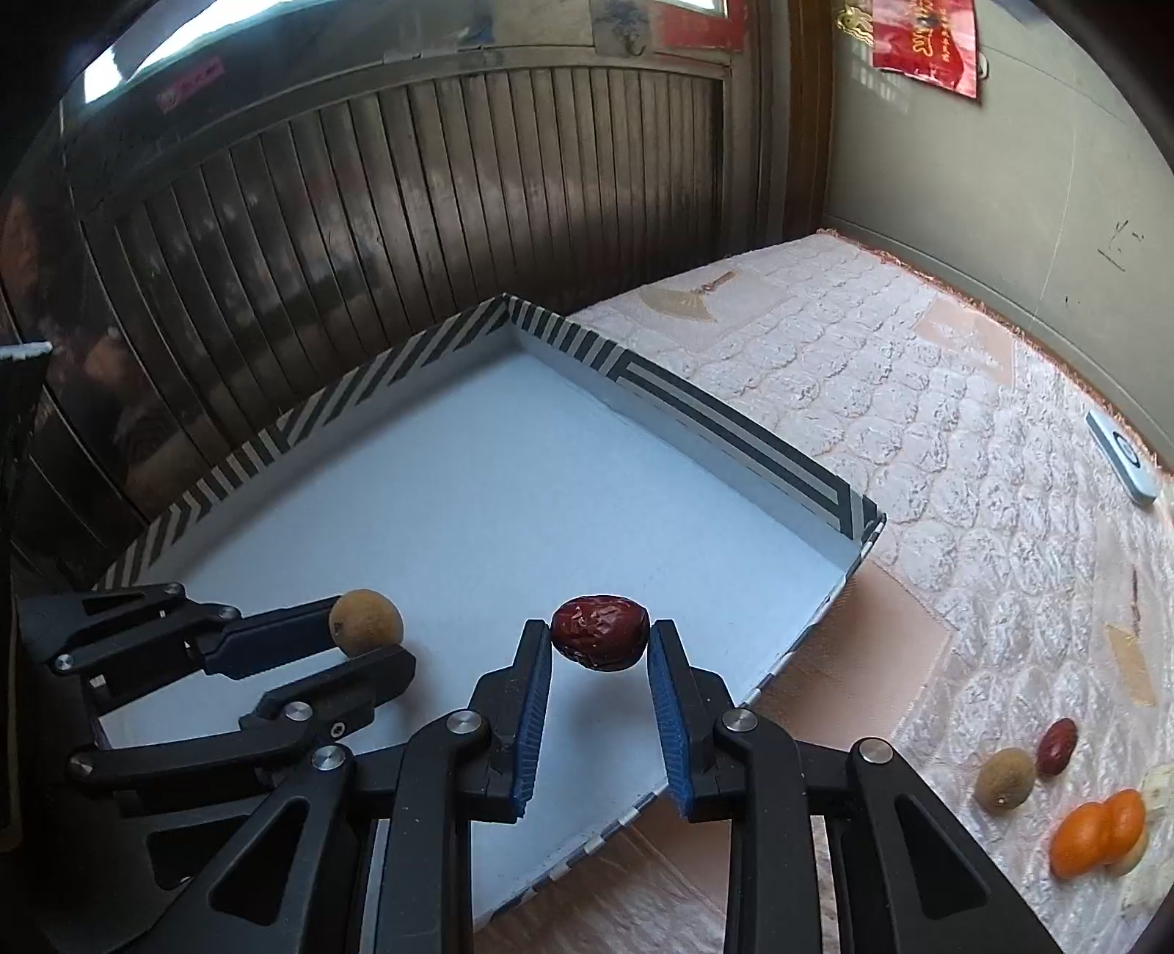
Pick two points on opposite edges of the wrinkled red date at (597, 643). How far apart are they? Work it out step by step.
Actual span ≈ 2.1 cm
Endpoints: (593, 670), (605, 595)
Span in the image = √((605 − 593)² + (670 − 595)²) = 76 px
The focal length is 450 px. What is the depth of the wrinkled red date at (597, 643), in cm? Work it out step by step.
Distance = focal length × actual span ÷ span in the image = 450 × 2.1 ÷ 76 = 12.4 cm
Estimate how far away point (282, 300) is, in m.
0.24
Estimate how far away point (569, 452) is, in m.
0.20
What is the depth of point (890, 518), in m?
0.17
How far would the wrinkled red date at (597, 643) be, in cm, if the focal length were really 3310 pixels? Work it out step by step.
Distance = focal length × actual span ÷ span in the image = 3310 × 2.1 ÷ 76 = 91.5 cm
